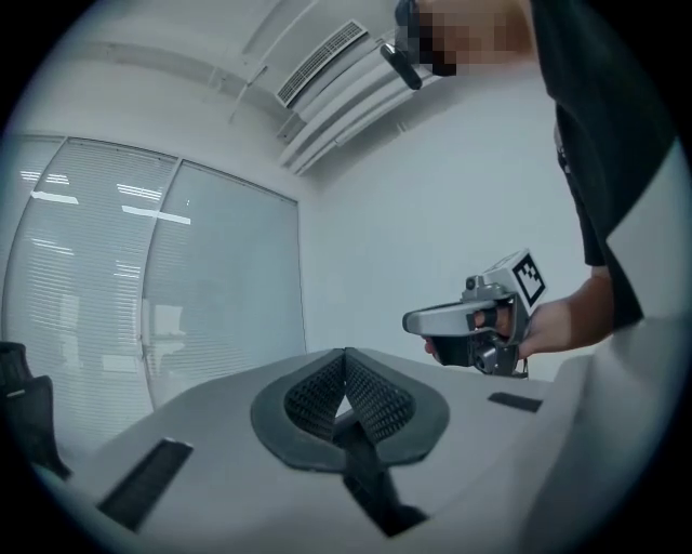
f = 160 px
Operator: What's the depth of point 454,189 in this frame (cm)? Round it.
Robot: around 93 centimeters
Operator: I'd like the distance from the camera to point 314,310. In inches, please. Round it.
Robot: around 57 inches
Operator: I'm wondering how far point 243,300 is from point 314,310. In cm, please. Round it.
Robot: around 62 centimeters
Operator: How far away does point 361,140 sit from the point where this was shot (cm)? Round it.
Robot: around 148 centimeters
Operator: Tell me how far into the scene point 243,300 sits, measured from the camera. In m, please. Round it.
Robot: around 1.00 meters
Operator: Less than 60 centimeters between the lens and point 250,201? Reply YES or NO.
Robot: NO
